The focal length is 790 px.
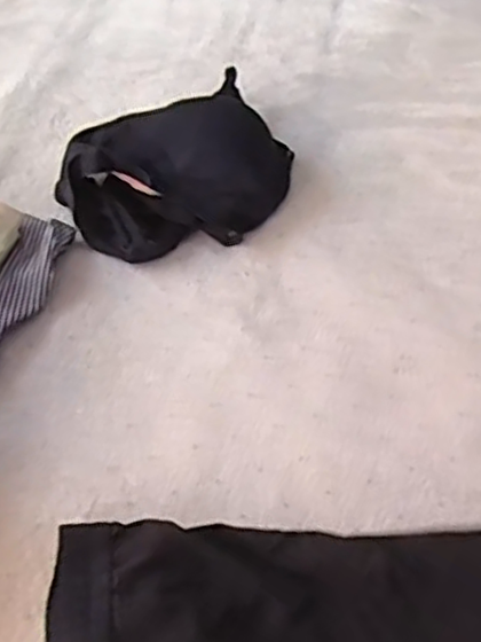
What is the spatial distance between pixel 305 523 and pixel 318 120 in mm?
420

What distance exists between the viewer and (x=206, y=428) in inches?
23.75

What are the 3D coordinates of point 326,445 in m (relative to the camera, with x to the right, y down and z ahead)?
(0.065, 0.093, 0.594)

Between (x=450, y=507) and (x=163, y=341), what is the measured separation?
25.7cm

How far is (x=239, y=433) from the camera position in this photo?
601mm

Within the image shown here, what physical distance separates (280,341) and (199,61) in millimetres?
366

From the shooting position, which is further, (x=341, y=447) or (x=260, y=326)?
(x=260, y=326)

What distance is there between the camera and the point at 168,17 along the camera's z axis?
35.31 inches

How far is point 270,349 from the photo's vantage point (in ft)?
2.11

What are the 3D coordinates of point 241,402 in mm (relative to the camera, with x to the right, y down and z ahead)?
(0, 64, 615)

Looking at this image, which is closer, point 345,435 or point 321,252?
point 345,435

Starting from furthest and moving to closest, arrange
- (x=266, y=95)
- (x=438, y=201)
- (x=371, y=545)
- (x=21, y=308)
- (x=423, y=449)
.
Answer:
(x=266, y=95)
(x=438, y=201)
(x=21, y=308)
(x=423, y=449)
(x=371, y=545)

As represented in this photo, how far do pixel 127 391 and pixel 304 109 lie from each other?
0.36 m

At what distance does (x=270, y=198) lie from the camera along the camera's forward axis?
2.364 feet

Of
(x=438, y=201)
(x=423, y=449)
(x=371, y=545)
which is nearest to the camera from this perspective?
(x=371, y=545)

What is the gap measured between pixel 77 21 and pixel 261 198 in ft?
1.18

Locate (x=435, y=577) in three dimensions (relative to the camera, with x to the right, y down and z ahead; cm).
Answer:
(12.4, 16.2, 50.2)

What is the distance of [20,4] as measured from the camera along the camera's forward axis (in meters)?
0.92

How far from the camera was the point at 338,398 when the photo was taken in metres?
0.62

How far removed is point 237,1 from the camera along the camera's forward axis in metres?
0.91

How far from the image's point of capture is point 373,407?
2.010 feet

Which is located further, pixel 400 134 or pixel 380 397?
pixel 400 134

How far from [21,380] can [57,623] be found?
7.72 inches
